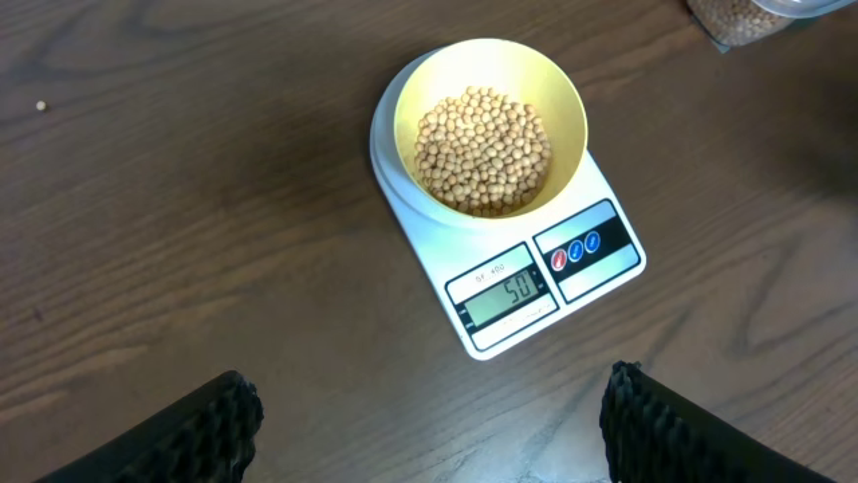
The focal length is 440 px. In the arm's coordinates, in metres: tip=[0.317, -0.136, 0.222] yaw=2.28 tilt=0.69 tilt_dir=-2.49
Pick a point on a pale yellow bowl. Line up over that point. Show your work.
Pale yellow bowl: at (484, 62)
Spot straight below the gripper: (416, 360)
Gap right in the picture: about 0.041 m
Gap up in the picture: about 0.195 m
Picture right, in the arm's axes = (cos(yaw), sin(yaw)) = (cos(2.28), sin(2.28)) = (-0.651, 0.759)
Picture up, in the arm's axes = (-sin(yaw), cos(yaw)) = (-0.759, -0.651)
Move = gap right * picture right + gap up * picture up = 0.041 * (-0.651, 0.759) + 0.195 * (-0.759, -0.651) = (-0.175, -0.096) m
Target = tip + move = (0.317, -0.136) + (-0.175, -0.096) = (0.142, -0.232) m
Distance to move = sqrt((-0.175)^2 + (-0.096)^2) = 0.200 m
Lined up before the move (within 0.02 m)? 0.200 >= 0.02, so no
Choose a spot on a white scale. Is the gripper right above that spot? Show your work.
White scale: at (514, 277)
Spot straight below the gripper: (416, 360)
Gap right in the picture: about 0.068 m
Gap up in the picture: about 0.060 m
Picture right, in the arm's axes = (cos(yaw), sin(yaw)) = (cos(2.28), sin(2.28)) = (-0.651, 0.759)
Picture up, in the arm's axes = (-sin(yaw), cos(yaw)) = (-0.759, -0.651)
Move = gap right * picture right + gap up * picture up = 0.068 * (-0.651, 0.759) + 0.060 * (-0.759, -0.651) = (-0.090, 0.013) m
Target = tip + move = (0.317, -0.136) + (-0.090, 0.013) = (0.227, -0.123) m
Distance to move = sqrt((-0.090)^2 + 0.013^2) = 0.091 m
Lined up (within 0.02 m)? 0.091 >= 0.02, so no
